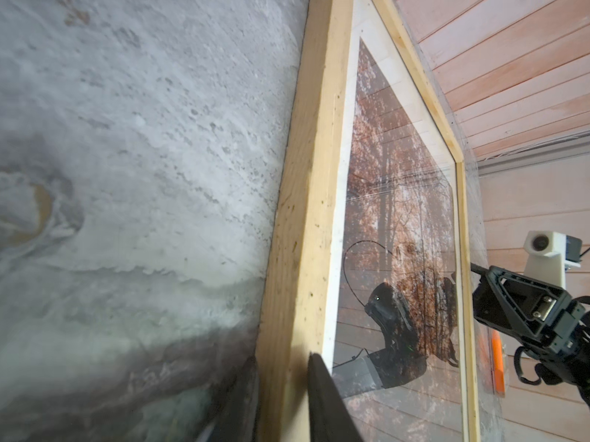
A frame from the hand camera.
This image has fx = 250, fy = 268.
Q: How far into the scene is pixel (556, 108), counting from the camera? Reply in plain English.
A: The camera is 510 millimeters from pixel (556, 108).
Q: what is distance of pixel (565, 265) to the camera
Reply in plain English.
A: Roughly 331 millimeters from the viewpoint.
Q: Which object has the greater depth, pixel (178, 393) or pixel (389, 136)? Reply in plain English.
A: Pixel (389, 136) is further.
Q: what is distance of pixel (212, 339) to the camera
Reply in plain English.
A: 90 millimeters or so.
